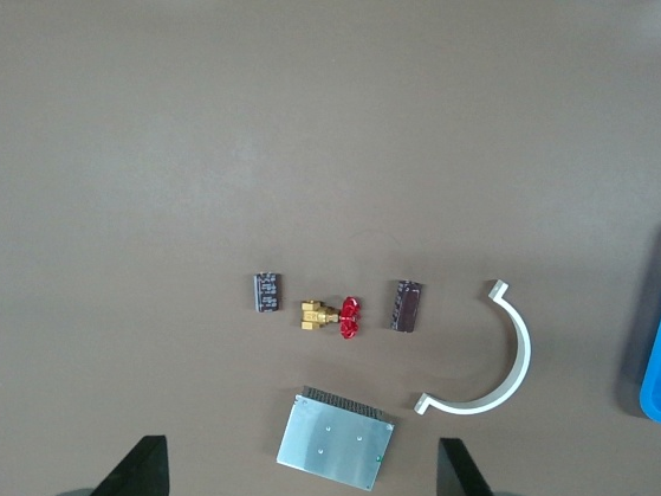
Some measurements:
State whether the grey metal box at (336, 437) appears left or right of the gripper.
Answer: right
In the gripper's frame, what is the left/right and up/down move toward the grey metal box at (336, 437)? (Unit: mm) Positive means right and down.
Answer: [16, 163]
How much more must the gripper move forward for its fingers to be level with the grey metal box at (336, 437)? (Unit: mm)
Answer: 406
